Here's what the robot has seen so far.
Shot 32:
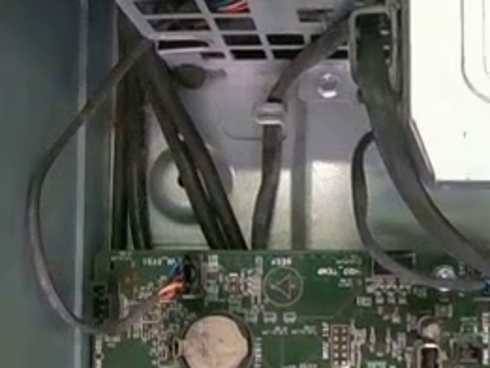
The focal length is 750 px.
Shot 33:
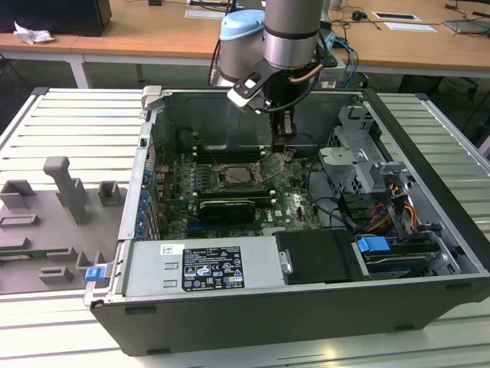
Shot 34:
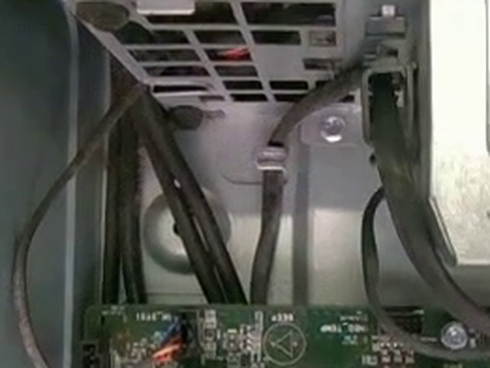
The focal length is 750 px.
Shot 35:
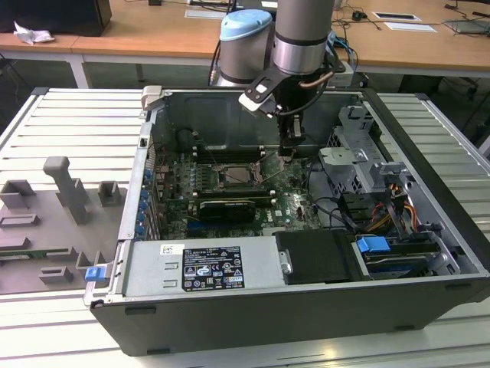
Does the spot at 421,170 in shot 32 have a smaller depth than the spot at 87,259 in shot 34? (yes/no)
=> Yes
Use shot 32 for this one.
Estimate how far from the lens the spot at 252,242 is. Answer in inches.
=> Around 9.8 in
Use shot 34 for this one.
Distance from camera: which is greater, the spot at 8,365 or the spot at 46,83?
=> The spot at 46,83
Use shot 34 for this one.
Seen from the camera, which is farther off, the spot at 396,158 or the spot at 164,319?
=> The spot at 164,319
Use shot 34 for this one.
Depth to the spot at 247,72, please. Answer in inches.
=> Around 8.1 in
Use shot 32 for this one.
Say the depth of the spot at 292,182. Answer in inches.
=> Around 9.9 in
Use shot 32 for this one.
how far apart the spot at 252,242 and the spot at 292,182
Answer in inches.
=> Around 1.0 in
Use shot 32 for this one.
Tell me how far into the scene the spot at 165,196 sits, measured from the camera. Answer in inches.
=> Around 10.2 in
